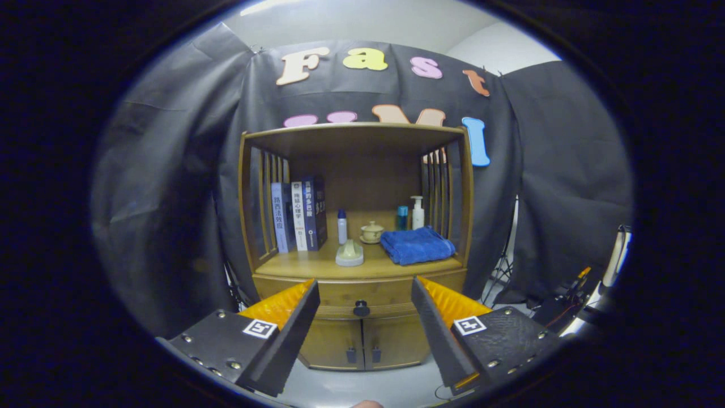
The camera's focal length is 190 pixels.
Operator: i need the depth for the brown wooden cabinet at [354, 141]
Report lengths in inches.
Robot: 19.5 inches
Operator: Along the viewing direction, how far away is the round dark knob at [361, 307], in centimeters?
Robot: 35.6 centimeters
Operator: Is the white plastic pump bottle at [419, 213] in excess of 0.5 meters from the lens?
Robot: yes
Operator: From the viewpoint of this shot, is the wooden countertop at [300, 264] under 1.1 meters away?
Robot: yes
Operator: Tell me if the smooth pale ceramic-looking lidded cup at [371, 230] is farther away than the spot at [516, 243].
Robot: no
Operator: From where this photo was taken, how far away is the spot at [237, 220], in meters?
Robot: 0.648 meters
